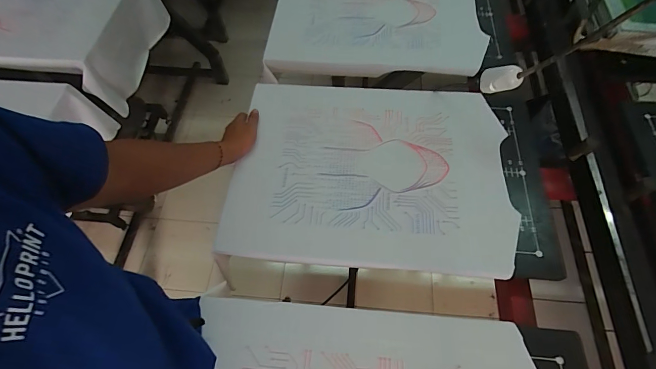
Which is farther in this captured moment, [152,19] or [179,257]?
[179,257]

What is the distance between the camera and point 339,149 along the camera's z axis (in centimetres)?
71.4

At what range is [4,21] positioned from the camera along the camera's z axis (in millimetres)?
1030

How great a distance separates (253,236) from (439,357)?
360mm

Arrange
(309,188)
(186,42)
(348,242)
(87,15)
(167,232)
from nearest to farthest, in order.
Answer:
(348,242) → (309,188) → (87,15) → (167,232) → (186,42)

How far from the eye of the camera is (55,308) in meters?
0.239

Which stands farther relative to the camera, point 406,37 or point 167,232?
point 167,232

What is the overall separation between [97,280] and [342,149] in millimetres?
503

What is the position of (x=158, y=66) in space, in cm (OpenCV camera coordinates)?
(-116.9, -81.6, 236.0)

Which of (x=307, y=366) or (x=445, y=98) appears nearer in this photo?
(x=307, y=366)

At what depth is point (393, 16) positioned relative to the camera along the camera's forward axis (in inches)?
36.44

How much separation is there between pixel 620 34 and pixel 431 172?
0.488 meters

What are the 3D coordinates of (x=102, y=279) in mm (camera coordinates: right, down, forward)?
(-199, 84, 302)

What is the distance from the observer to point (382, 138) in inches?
28.22

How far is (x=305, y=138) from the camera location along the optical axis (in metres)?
0.728

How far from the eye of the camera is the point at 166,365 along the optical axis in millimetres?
366

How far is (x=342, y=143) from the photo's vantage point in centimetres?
71.9

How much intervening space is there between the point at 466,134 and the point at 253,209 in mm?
459

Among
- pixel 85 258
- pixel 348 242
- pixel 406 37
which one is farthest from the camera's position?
pixel 406 37

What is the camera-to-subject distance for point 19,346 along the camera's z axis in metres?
0.214

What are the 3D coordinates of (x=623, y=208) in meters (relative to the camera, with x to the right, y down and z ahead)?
(0.532, 0.042, 0.613)

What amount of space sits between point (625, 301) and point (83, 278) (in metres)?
0.742

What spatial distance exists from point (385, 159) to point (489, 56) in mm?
411
